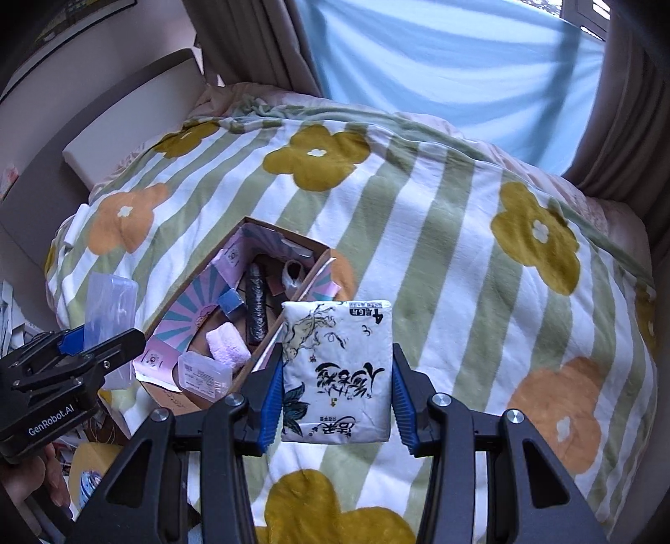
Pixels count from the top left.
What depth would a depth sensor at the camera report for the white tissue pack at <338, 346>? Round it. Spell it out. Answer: Ten centimetres.
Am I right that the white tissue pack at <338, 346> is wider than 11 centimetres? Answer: Nope.
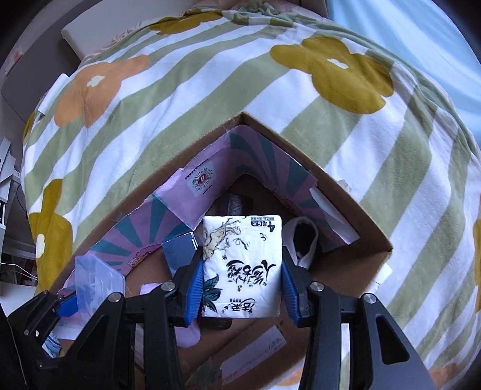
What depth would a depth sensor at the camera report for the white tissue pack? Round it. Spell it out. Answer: Ten centimetres.
